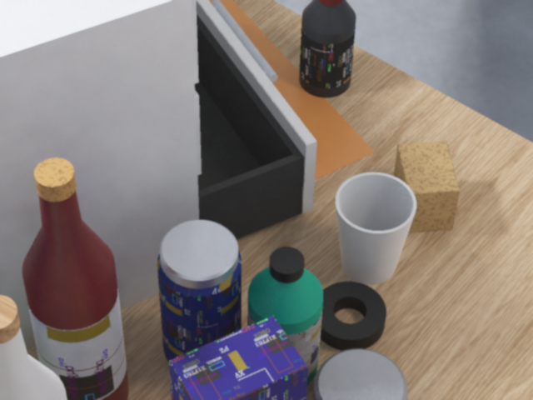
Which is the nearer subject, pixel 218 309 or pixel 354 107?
pixel 218 309

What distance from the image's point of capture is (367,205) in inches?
52.15

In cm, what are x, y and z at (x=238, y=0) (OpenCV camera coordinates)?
(-3.3, -23.9, 160.9)

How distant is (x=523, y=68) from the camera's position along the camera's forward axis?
2918mm

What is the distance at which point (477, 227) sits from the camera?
1379 millimetres

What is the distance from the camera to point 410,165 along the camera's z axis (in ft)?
4.432

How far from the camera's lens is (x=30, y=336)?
126.1cm

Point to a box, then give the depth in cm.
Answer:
[429,184], 133.4 cm

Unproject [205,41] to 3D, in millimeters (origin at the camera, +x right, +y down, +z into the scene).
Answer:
(-65, -169, 1428)

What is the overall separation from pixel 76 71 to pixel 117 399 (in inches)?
12.64

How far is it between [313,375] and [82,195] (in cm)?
27.8

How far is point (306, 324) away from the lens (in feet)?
3.838

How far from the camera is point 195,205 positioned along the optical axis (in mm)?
1246

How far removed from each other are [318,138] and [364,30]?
1573mm

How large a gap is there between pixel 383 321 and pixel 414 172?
0.162 metres

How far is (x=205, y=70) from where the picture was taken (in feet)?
4.797

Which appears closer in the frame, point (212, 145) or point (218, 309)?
point (218, 309)

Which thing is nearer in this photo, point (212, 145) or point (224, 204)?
point (224, 204)
